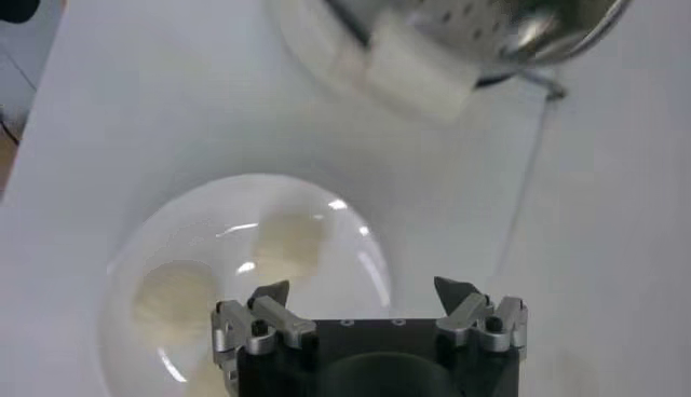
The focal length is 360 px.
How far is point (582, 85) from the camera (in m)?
0.547
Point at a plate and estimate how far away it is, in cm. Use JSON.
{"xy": [209, 237], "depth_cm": 37.6}
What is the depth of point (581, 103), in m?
0.545
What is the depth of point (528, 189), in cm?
53.3
